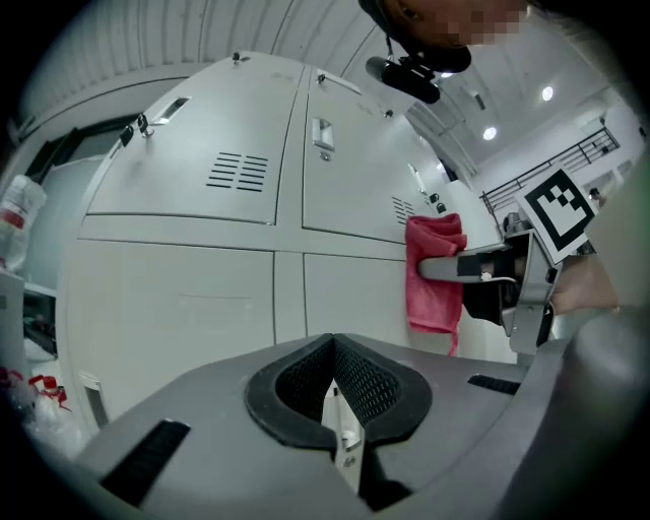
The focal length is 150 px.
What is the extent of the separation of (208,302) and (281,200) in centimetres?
13.3

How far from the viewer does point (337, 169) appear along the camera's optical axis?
23.0cm

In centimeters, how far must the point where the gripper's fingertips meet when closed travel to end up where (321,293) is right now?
5.7

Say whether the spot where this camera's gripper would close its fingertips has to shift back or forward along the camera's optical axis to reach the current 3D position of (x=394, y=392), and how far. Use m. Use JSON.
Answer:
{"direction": "back", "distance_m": 0.058}

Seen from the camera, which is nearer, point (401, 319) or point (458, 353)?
point (401, 319)

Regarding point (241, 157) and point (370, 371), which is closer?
point (370, 371)

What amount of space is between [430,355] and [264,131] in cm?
32.3

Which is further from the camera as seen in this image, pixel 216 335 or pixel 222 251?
pixel 222 251

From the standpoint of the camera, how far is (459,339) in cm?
26.8

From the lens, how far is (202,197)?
13.2 cm

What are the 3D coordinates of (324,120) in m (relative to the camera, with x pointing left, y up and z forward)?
(0.005, 0.300, 0.263)

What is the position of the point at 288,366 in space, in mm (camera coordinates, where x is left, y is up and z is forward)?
(19, -52, 65)

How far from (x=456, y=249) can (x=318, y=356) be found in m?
0.158

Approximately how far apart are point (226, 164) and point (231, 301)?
16.4 cm

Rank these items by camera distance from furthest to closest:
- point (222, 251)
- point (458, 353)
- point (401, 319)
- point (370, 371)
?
point (458, 353) > point (401, 319) > point (222, 251) > point (370, 371)

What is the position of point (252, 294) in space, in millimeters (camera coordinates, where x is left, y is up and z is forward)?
(70, -32, 133)

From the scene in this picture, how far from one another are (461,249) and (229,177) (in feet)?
0.881

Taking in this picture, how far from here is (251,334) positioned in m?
0.123

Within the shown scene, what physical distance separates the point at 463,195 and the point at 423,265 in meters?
0.578

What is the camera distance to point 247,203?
0.153 m

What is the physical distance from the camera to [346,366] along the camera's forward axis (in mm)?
86

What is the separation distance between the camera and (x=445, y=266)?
14.0 centimetres

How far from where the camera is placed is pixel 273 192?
17.0 centimetres

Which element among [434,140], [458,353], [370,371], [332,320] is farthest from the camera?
[434,140]

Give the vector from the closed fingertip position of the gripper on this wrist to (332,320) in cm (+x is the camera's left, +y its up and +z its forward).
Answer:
(0.2, -1.3, 5.0)

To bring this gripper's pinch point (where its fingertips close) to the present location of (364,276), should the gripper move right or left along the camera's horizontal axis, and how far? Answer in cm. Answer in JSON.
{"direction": "right", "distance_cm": 4.0}

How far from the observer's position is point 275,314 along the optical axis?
13.7 cm
